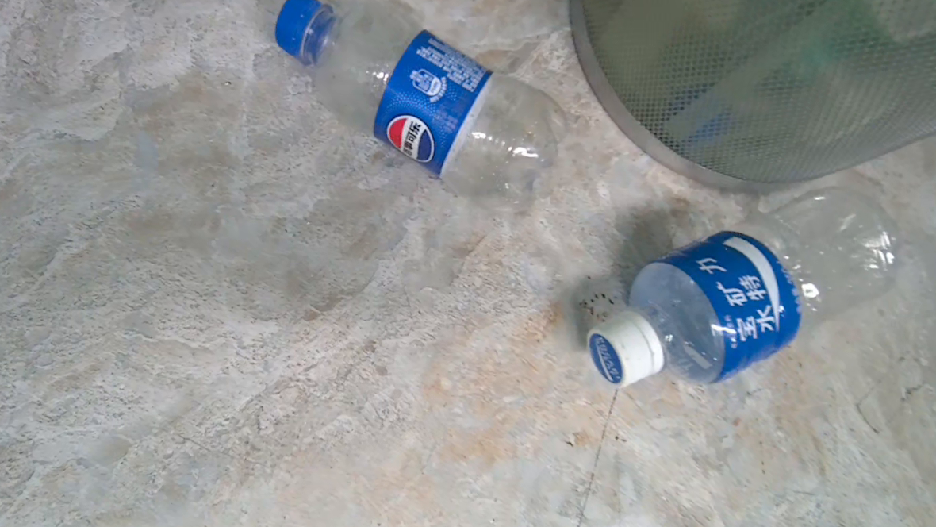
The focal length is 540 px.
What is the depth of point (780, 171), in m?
0.300
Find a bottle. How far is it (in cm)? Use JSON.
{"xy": [477, 126], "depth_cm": 25.5}
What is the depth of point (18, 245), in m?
0.268
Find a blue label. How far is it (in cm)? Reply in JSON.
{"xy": [435, 86], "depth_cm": 25.6}
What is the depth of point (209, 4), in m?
0.314
